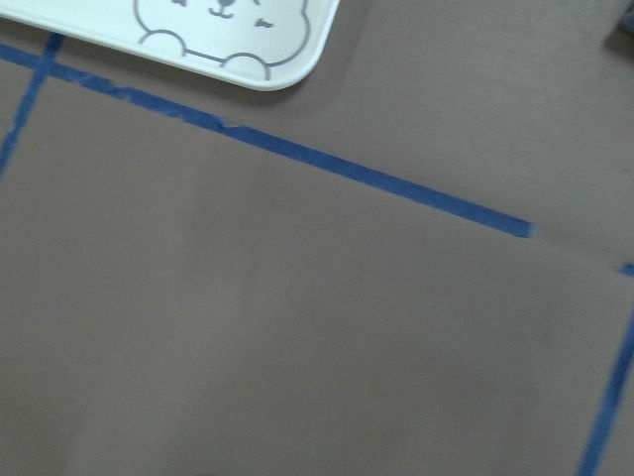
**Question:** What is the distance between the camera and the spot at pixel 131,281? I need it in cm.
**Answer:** 27.9 cm

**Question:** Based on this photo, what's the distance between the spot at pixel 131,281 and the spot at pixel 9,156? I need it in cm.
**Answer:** 11.7 cm

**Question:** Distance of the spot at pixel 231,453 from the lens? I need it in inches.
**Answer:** 10.4 in

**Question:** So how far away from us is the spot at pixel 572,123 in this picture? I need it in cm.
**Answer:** 26.9 cm

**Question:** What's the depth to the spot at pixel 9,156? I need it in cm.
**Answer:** 29.4 cm

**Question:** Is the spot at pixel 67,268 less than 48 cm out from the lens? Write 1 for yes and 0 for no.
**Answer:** 1

